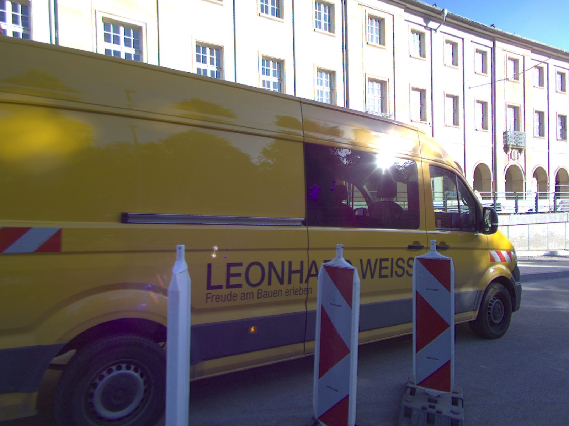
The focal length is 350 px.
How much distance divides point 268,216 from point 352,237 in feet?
2.96

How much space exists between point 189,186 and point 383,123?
2172 mm

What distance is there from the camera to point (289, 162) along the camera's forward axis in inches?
117

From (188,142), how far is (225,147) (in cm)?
29

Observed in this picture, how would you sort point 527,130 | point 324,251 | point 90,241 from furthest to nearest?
point 527,130 → point 324,251 → point 90,241

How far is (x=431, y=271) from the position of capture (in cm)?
277

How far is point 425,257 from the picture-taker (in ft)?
9.20

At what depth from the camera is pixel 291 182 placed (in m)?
2.97

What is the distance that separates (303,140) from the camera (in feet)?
10.1

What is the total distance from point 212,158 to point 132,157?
55cm

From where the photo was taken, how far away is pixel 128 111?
2.33 meters

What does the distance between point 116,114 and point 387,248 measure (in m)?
2.62

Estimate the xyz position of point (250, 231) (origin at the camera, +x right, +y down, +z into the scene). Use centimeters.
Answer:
(-26, 14, 269)

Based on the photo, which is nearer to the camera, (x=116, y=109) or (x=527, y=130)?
(x=116, y=109)

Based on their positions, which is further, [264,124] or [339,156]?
[339,156]

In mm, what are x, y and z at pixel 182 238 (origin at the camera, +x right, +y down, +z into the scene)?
(-707, 169, 2415)

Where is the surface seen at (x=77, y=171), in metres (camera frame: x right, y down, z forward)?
(-1.28, -0.25, 2.13)

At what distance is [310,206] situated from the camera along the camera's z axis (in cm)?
295

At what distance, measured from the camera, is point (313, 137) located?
10.2ft

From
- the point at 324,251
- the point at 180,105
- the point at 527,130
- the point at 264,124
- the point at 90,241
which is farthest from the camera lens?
the point at 527,130

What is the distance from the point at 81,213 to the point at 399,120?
308 centimetres

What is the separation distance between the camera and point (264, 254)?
108 inches

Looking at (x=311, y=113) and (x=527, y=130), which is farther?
(x=527, y=130)
